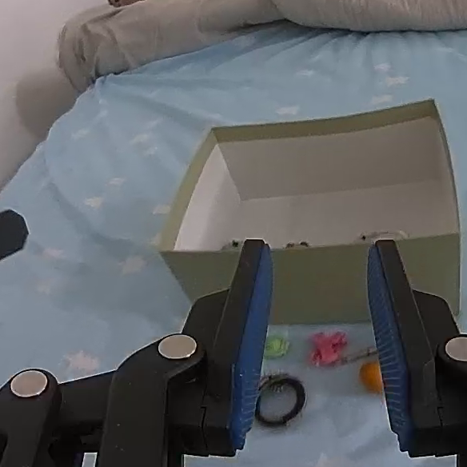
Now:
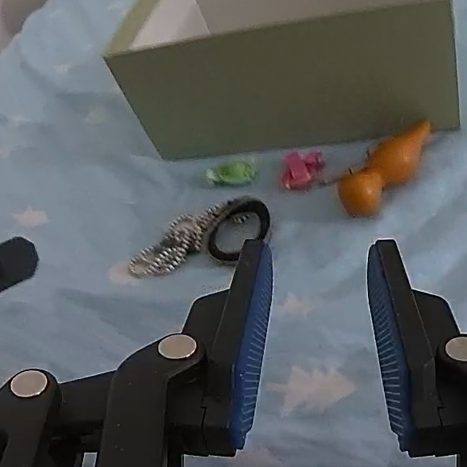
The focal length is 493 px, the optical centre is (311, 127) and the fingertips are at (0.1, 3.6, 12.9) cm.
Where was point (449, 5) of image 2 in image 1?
[458, 239]
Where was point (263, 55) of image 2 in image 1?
[301, 268]
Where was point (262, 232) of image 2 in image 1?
[298, 404]
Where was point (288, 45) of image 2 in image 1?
[323, 262]
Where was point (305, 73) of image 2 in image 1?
[335, 280]
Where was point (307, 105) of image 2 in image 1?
[334, 300]
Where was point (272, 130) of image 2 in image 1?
[303, 312]
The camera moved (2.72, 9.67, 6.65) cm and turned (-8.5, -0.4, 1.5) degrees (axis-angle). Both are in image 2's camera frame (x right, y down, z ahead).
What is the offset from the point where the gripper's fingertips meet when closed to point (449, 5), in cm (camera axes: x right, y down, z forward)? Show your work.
Match in image 1: (458, 239)
Lens distortion: too large to triangulate
Estimated depth ≈ 27.3 cm
Right of the camera ≈ 8.0 cm
Down from the camera ≈ -7.2 cm
From the fingertips = (right, down, depth) − fingertips = (8.0, -7.2, 27.3) − (0.1, 3.6, 12.9) = (7.9, -10.8, 14.4) cm
Between the fingers? no
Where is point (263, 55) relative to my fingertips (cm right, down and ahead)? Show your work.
Match in image 1: (301, 268)
Lens distortion: small
Corrected for the turn = (301, 268) rotated by (8.5, 0.4, -1.5) degrees = (307, 192)
Parallax in y = 192 − 55 = 137 px
Pixels from centre = 192 − 127 = 65 px
Depth = (focal length × move down − pixels from centre × move ahead) ÷ parallax = (493 × 9.67 − 65 × 6.65) ÷ 137 = (4767.31 − 432.25) ÷ 137 = 4335.06 ÷ 137 = 31.6 cm
Right of the camera = (x − centre x) × depth ÷ focal length = (263 − 311) × 31.6 ÷ 493 = -3.1 cm
Down from the camera = (y − centre y) × depth ÷ focal length = (55 − 127) × 31.6 ÷ 493 = -4.6 cm
From the fingertips = (right, down, depth) − fingertips = (-3.1, -4.6, 31.6) − (0.1, 3.6, 12.9) = (-3.2, -8.2, 18.7) cm
Between the fingers? no
